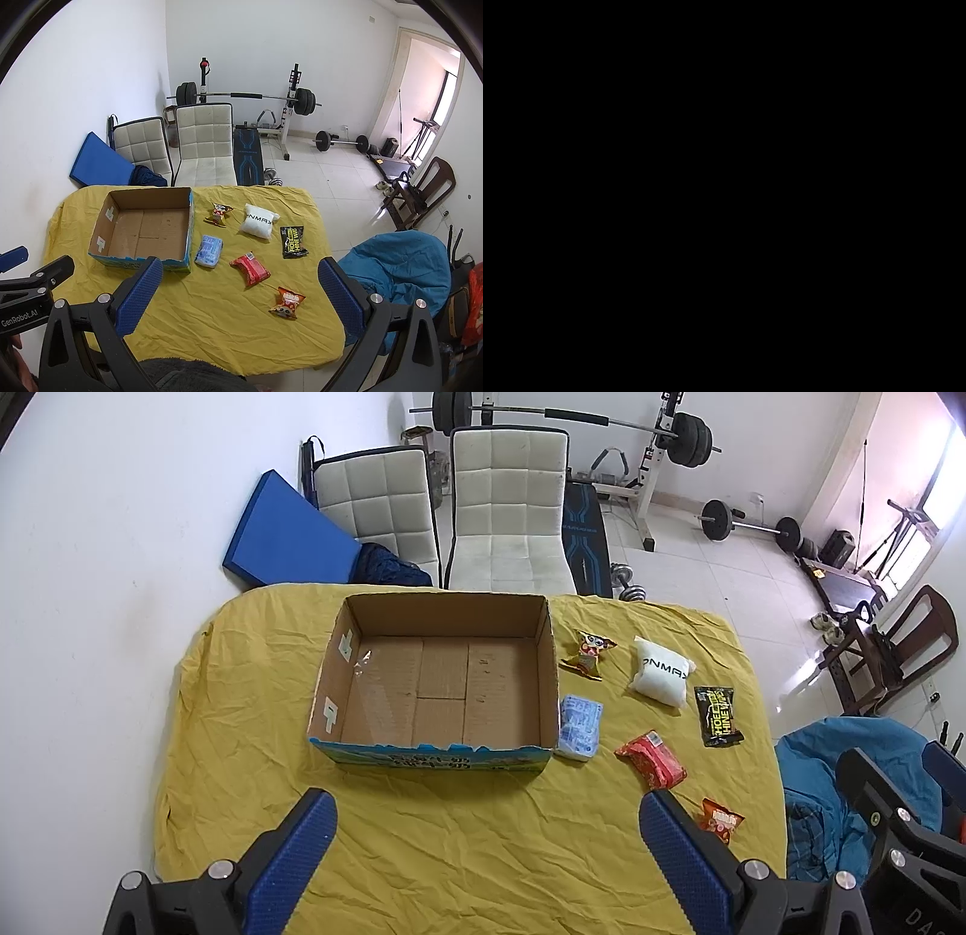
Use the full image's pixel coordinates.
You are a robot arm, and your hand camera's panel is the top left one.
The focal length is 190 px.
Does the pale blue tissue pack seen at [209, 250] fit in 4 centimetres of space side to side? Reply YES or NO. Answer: NO.
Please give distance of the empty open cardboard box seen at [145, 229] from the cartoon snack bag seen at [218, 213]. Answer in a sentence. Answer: The distance is about 26.8 centimetres.
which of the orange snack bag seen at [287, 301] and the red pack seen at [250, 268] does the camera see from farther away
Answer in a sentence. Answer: It's the red pack.
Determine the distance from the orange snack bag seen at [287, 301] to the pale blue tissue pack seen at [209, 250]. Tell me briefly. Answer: 26.7 centimetres or so.
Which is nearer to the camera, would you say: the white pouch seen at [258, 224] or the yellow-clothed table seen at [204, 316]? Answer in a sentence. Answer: The closer one is the yellow-clothed table.
